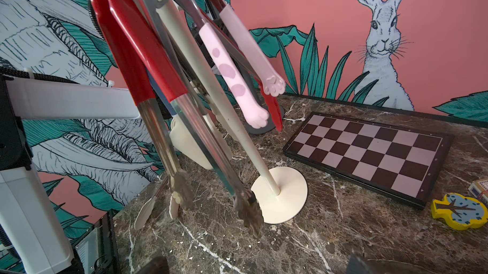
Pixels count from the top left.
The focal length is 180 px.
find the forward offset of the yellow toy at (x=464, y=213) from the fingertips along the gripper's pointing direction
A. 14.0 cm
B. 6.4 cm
A
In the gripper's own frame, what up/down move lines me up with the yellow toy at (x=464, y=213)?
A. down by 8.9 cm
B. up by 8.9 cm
A
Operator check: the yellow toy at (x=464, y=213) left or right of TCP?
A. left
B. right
B
